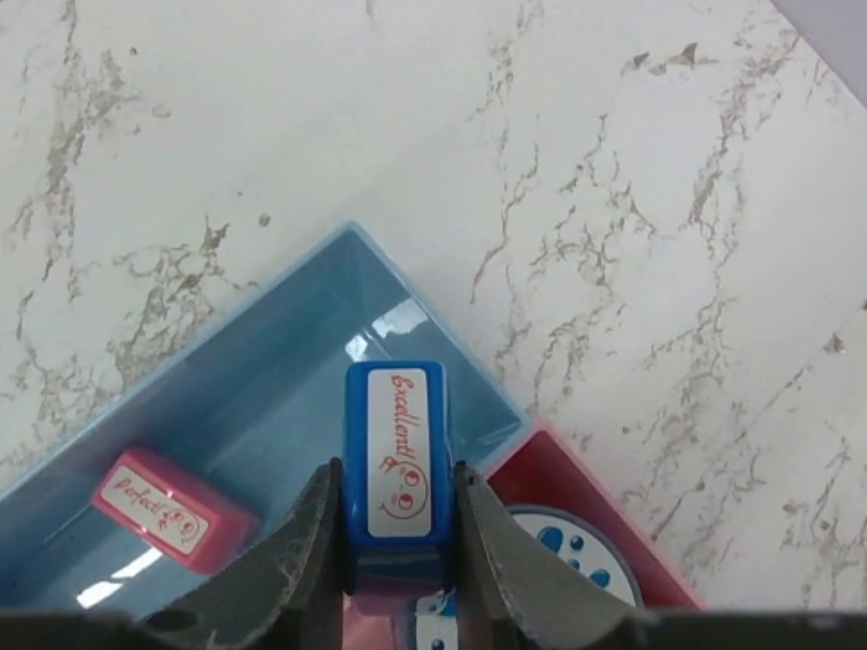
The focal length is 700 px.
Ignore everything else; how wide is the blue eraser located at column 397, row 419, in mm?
19 millimetres

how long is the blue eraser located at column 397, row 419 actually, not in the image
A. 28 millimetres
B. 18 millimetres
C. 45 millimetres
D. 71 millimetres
C.

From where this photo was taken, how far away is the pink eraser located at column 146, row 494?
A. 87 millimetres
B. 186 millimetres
B.

